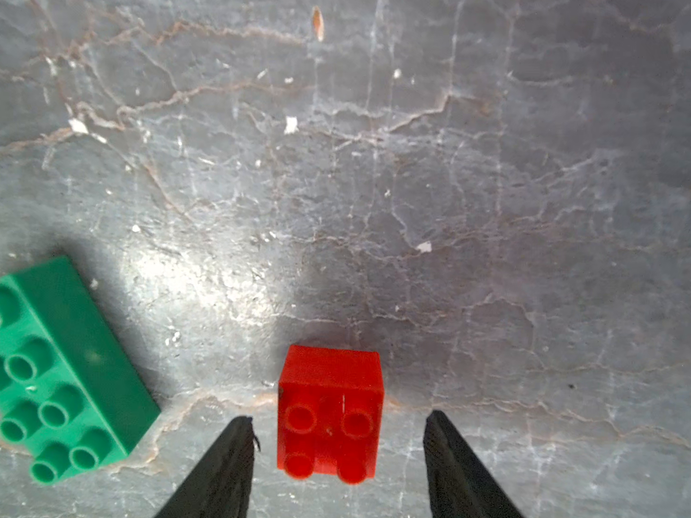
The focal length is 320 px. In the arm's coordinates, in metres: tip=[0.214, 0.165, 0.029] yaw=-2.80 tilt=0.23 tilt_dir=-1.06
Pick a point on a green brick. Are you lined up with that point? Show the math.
Green brick: at (25, 330)
Where the gripper would land: (338, 442)
Offset right in the picture ≈ -0.092 m
Offset up in the picture ≈ 0.032 m
Picture right, in the arm's axes = (cos(yaw), sin(yaw)) = (cos(-2.80), sin(-2.80)) = (-0.942, -0.335)
Picture up, in the arm's axes = (-sin(yaw), cos(yaw)) = (0.335, -0.942)
Move = offset right * picture right + offset up * picture up = -0.092 * (-0.942, -0.335) + 0.032 * (0.335, -0.942) = (0.097, 0.001) m
Target = tip + move = (0.214, 0.165) + (0.097, 0.001) = (0.311, 0.166) m
Length of the move = sqrt(0.097^2 + 0.001^2) = 0.097 m
Lined up (within 0.02 m)? 0.097 >= 0.02, so no
